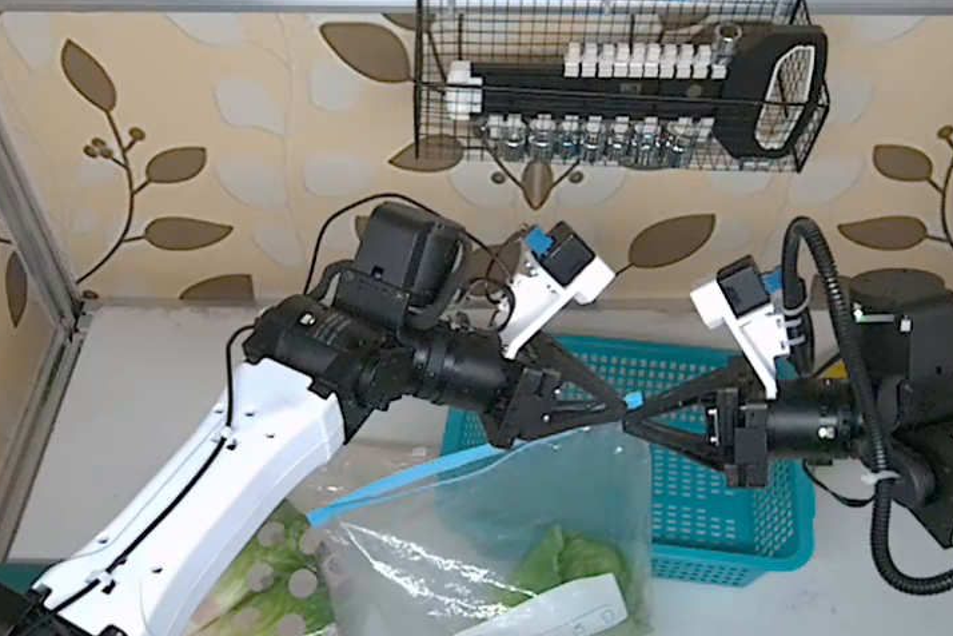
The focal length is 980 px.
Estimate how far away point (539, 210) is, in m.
1.161
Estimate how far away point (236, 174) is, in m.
1.121
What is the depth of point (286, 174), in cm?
112.2
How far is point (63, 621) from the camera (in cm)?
45.9
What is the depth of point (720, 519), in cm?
103.0
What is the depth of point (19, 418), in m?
1.189
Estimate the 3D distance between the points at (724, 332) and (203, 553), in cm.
36.8
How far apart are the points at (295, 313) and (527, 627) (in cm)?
32.9
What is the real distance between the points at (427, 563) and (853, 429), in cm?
32.6
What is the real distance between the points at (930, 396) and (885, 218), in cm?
60.8
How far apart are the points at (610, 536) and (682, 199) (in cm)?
48.3
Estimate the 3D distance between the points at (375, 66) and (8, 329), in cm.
55.0
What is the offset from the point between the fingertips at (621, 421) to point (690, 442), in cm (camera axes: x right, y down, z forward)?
4.9, 1.5, -0.7
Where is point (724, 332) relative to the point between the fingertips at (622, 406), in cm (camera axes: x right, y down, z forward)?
6.0, -5.0, -5.2
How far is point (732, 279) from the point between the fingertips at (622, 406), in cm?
12.2
